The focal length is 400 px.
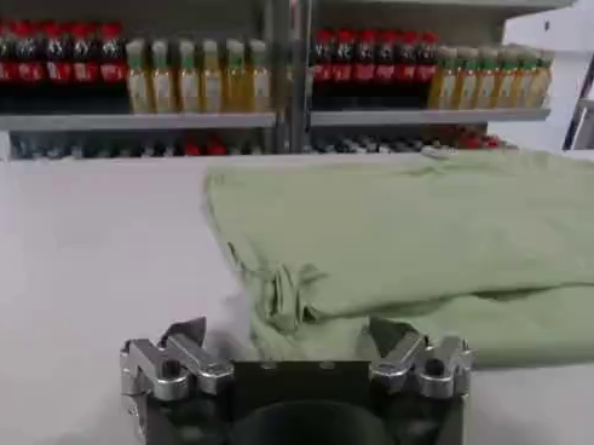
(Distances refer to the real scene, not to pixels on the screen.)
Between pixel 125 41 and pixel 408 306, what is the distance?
1183 mm

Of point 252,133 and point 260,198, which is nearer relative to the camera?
point 260,198

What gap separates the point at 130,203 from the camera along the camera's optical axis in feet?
1.270

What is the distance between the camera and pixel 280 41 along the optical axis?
1.160 meters

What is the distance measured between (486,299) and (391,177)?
0.846ft

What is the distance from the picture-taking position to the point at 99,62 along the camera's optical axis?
42.78 inches

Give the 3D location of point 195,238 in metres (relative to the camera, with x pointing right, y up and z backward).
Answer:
(-0.086, -0.014, -0.330)

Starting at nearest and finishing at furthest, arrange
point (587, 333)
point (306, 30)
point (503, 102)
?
point (587, 333), point (306, 30), point (503, 102)

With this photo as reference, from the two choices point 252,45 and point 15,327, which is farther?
point 252,45

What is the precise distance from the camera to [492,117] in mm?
1433

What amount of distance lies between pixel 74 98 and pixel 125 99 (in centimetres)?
14.2

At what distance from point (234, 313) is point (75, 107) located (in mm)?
1120

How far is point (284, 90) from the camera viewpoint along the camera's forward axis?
1.170 metres

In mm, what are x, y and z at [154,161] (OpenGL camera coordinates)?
(-189, 81, -514)

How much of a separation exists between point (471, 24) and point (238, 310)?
1787 mm

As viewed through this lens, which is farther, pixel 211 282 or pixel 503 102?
pixel 503 102

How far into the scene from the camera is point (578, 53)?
2183 millimetres

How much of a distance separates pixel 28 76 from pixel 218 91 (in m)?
0.523

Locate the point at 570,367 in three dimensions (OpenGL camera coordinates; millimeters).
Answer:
(147, -78, -225)

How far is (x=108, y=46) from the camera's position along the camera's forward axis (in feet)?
3.543

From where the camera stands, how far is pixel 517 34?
1.729 m

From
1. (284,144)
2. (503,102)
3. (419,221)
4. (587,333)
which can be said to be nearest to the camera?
(587,333)

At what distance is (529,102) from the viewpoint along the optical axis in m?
1.458
